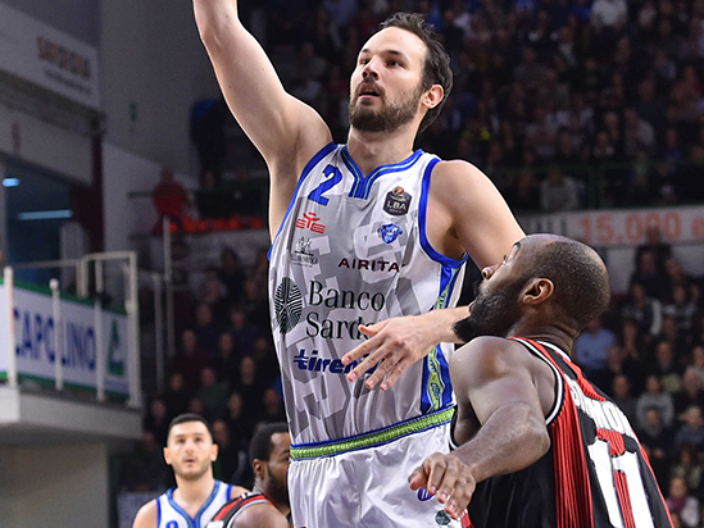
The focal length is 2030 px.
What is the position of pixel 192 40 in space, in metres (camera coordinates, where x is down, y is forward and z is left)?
(-3.50, 31.71, 2.49)

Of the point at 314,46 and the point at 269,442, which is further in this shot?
the point at 314,46

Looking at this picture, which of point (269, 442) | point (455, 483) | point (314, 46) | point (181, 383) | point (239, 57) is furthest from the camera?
point (314, 46)

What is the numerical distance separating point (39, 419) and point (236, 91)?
17.7m

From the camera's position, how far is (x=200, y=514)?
9.54m

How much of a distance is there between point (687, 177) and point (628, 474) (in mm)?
21781

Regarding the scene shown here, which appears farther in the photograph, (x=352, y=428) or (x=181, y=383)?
(x=181, y=383)

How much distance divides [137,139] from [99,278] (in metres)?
4.27

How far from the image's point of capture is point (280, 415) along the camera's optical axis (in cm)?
2420

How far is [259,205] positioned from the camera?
27326mm

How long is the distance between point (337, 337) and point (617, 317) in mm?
18391

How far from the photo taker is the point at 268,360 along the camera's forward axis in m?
24.4

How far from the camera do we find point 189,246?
27642 millimetres

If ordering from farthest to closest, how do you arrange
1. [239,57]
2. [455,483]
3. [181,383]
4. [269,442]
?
1. [181,383]
2. [269,442]
3. [239,57]
4. [455,483]

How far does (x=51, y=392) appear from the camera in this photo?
2366 cm

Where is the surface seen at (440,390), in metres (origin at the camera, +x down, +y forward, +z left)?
(0.38, 6.13, -0.27)

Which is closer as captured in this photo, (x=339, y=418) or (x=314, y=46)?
(x=339, y=418)

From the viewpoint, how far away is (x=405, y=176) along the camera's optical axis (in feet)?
19.7

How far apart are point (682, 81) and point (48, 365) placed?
967cm

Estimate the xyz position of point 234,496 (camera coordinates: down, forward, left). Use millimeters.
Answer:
(958, 8380, 485)

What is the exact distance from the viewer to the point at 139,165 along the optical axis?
96.9ft

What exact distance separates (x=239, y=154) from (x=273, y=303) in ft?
81.3

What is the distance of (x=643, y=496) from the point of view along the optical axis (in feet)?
15.6
